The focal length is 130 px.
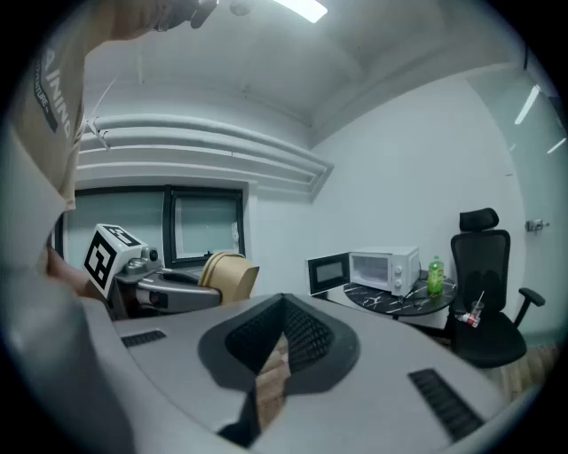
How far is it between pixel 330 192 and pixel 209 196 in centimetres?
159.1

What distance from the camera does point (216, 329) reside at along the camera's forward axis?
0.201ft

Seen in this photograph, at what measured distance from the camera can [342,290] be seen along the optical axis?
5.525ft

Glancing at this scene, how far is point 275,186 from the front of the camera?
5.885 ft

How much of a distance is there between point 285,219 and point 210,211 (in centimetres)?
97.7

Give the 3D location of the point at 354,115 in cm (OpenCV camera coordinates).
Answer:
(92.5, -146.7, 136.3)

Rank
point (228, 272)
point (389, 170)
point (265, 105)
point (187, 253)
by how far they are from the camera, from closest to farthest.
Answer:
1. point (228, 272)
2. point (389, 170)
3. point (187, 253)
4. point (265, 105)

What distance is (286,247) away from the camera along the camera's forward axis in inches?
70.24

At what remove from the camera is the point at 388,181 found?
1.14 metres

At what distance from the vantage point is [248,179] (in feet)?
5.20

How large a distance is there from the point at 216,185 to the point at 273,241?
1.00 metres

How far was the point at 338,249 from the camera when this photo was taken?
168.1 centimetres

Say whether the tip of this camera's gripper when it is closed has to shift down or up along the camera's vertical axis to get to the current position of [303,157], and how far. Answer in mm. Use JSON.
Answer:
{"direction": "up", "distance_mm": 860}

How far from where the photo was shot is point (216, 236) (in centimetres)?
156.6

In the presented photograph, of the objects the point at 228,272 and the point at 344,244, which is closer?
the point at 228,272

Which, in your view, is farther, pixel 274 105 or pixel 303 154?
pixel 274 105

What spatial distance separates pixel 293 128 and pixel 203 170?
165.3 cm

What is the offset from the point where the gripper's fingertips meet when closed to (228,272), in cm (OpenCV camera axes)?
(-7.4, 1.4, 7.1)

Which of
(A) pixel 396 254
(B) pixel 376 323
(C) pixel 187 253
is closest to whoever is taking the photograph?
(B) pixel 376 323

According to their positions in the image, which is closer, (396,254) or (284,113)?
(396,254)

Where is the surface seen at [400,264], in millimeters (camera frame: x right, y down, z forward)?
(610, 205, 562)

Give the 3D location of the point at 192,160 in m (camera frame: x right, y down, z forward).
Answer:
(-1.046, -0.743, 1.245)

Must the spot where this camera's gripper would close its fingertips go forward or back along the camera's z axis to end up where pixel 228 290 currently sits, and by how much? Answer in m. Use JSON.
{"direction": "forward", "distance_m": 0.063}

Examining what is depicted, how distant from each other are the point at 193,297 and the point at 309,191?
2.13m

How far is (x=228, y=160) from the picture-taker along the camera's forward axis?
4.640ft

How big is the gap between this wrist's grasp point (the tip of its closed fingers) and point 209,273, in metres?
0.12

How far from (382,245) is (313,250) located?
1.02 metres
